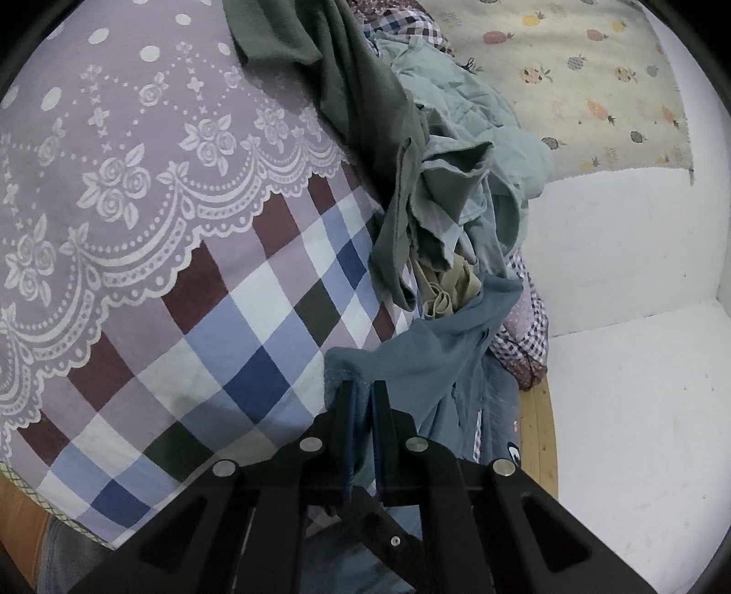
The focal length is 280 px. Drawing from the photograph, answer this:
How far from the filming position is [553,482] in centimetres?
90.4

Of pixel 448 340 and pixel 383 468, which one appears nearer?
pixel 383 468

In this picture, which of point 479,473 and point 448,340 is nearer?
point 479,473

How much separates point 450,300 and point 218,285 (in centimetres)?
26.6

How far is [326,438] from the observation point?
0.089 meters

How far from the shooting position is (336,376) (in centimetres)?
14.3

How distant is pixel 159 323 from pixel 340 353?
0.302ft

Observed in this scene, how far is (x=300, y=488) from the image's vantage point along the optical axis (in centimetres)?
6.6

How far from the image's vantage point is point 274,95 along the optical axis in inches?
4.21

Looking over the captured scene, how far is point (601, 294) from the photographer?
4.197 feet

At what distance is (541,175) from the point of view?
1.740ft

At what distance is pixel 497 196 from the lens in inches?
18.52

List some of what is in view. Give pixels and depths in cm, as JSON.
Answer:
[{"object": "blue garment", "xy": [429, 360], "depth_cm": 23.9}]

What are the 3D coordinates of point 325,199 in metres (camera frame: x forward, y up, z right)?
(0.151, 0.067, -0.019)

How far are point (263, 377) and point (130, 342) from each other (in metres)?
0.056

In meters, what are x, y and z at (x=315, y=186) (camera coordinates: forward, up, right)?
(0.143, 0.073, -0.024)

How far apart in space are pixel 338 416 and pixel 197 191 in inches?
3.85

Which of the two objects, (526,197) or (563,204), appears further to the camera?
(563,204)
